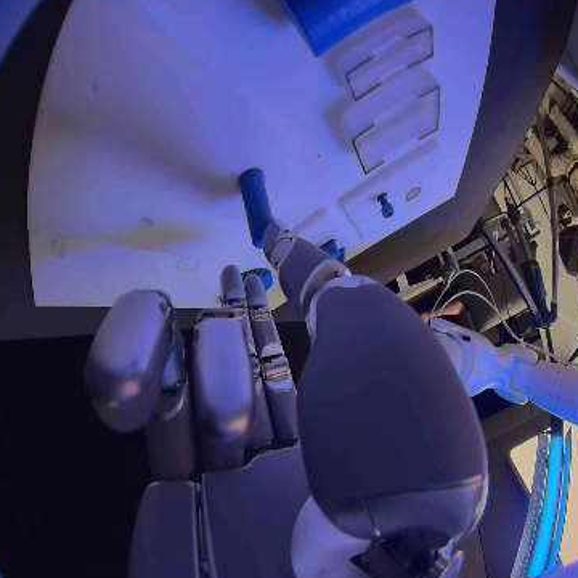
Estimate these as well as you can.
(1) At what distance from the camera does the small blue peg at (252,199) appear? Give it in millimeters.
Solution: 126mm
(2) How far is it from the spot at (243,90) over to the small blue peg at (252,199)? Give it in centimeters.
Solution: 5.0cm
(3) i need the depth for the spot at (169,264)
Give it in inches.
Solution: 7.6in
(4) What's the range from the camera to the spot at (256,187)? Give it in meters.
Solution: 0.129m
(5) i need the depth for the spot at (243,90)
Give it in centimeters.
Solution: 9.7cm
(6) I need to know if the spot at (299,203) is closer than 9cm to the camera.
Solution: nope
